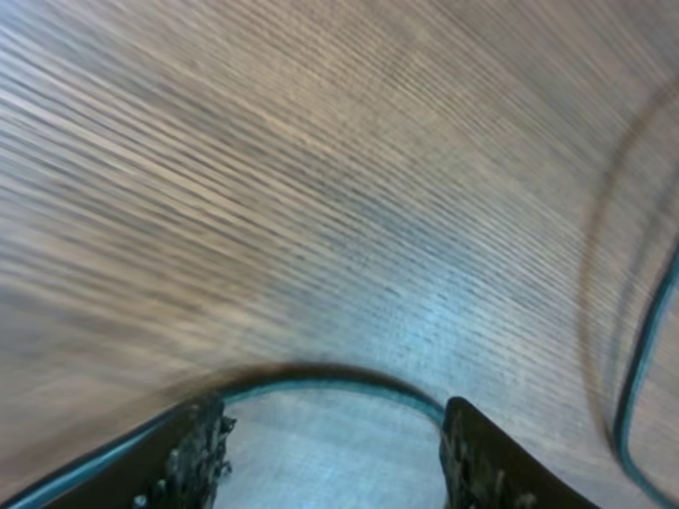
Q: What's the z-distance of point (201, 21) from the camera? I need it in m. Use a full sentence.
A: From where the picture was taken, point (201, 21) is about 0.106 m away.
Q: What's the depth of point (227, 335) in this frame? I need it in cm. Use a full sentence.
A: The camera is separated from point (227, 335) by 12.4 cm.
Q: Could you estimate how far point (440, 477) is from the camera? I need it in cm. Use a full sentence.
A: The distance between the lens and point (440, 477) is 16.6 cm.
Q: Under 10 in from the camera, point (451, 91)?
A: Yes.
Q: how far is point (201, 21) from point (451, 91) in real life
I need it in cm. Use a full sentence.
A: Measured in 3D, the distance from point (451, 91) to point (201, 21) is 7.2 cm.
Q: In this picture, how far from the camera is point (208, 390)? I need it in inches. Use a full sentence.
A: Point (208, 390) has a depth from the camera of 4.9 in.
